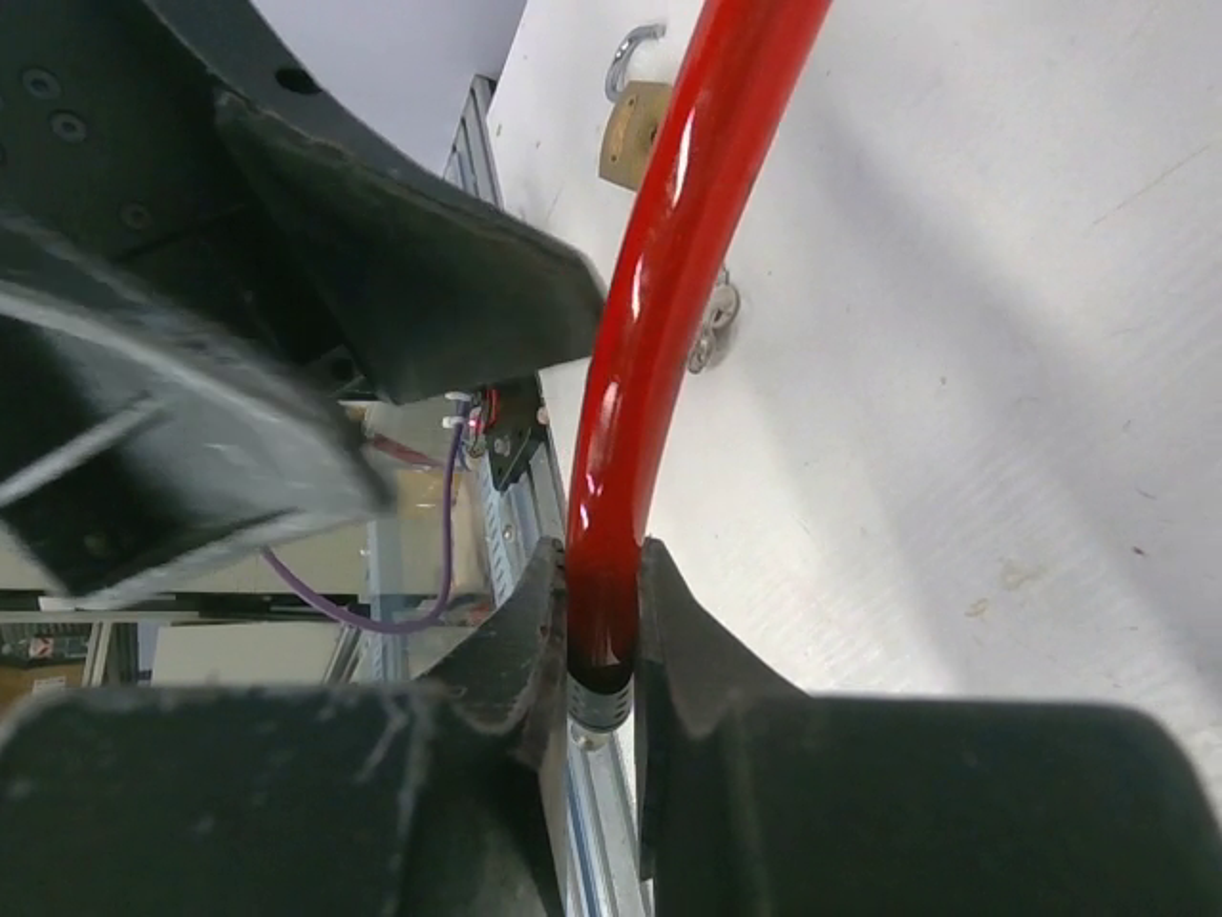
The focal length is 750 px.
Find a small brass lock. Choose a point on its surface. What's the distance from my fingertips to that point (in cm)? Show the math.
Where the fingertips would meet: pixel (606, 552), depth ≈ 14.9 cm
Small brass lock: pixel (634, 123), depth ≈ 33.8 cm
Ahead = object depth - fingertip depth = 33.8 - 14.9 = 18.9 cm
Right of the fingertips ≈ 1.1 cm
Down from the fingertips ≈ -17.3 cm
Straight-line distance = √(ahead² + right² + down²) = √(18.9² + 1.1² + (-17.3)²) = 25.6 cm
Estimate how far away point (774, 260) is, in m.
0.268
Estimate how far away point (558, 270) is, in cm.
11.8
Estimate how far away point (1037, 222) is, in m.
0.180
